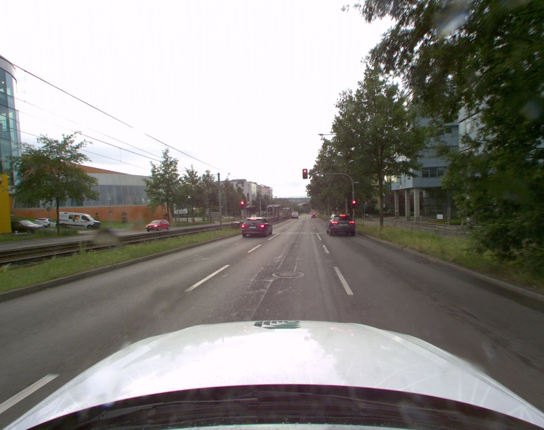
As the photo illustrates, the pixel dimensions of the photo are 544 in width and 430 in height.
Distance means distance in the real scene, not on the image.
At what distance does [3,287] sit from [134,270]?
8.84 feet

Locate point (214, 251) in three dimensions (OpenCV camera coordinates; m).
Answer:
(-2.45, 1.54, 11.95)

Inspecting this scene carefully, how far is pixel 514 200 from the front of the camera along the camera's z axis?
269 inches

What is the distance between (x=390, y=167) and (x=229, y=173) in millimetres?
23388

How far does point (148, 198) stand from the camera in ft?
179

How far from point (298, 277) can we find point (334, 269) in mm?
1424

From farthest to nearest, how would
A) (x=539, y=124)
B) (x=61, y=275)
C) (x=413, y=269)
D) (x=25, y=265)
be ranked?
(x=25, y=265) → (x=413, y=269) → (x=61, y=275) → (x=539, y=124)

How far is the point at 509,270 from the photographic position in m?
6.23

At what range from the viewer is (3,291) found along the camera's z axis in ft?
17.8

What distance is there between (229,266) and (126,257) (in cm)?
392

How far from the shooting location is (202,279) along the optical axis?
263 inches

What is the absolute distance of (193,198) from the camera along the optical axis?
62812mm

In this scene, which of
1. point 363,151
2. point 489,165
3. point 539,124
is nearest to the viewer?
point 539,124

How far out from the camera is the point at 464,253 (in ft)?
25.3

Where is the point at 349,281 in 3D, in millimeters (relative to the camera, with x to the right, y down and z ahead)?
(1836, 1544, 6604)

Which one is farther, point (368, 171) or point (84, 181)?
point (84, 181)

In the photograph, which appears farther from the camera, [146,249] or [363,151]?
[363,151]

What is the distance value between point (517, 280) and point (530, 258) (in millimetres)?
655

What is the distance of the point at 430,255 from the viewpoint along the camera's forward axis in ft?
30.9

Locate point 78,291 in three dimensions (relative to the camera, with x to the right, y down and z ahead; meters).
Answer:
(-3.95, 1.54, 5.71)

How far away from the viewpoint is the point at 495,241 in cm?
615

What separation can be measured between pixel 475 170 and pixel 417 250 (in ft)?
15.1

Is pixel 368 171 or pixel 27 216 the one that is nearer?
pixel 368 171
